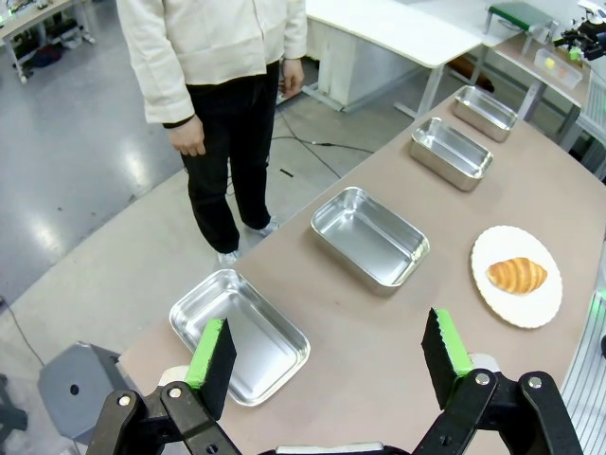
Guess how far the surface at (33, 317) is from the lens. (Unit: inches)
52.5 inches
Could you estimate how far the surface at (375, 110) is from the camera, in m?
2.319 meters
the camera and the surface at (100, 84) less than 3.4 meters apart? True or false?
true
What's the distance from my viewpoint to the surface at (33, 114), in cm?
226.8 centimeters
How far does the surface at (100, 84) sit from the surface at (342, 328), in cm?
304.4 centimeters
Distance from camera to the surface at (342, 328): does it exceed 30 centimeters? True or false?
true
